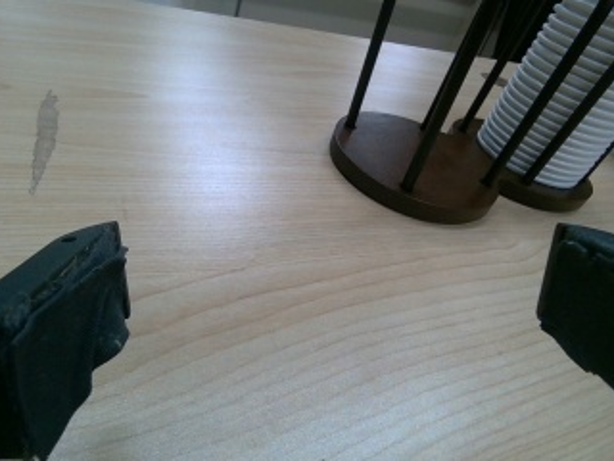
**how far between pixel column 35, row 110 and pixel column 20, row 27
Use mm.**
115 mm.

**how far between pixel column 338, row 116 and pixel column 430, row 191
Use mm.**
105 mm.

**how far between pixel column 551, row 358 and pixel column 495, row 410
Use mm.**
46 mm.

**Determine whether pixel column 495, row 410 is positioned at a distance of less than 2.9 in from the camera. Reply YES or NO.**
NO.

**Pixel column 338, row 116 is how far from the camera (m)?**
0.307 m.

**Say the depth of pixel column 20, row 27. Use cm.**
27.6 cm.

